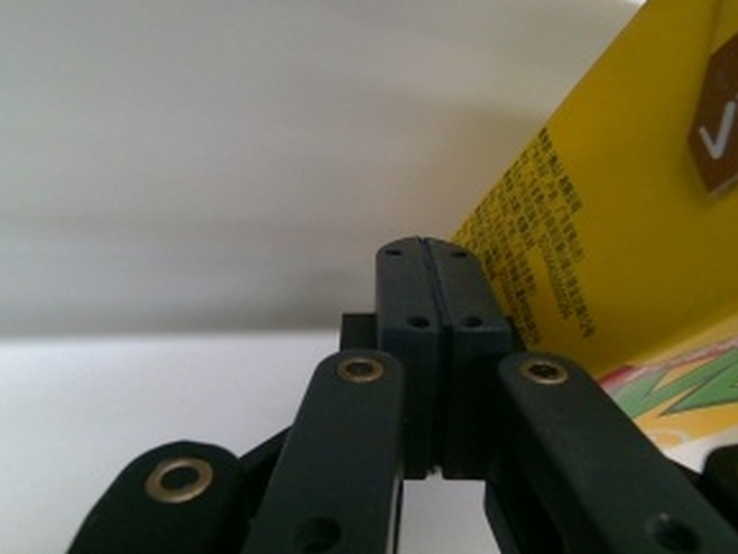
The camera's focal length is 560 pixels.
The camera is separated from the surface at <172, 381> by 4.6 in.
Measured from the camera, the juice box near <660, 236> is 2.8 in away.
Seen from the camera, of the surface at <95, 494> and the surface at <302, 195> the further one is the surface at <302, 195>.
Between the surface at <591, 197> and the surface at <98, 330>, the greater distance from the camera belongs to the surface at <98, 330>.
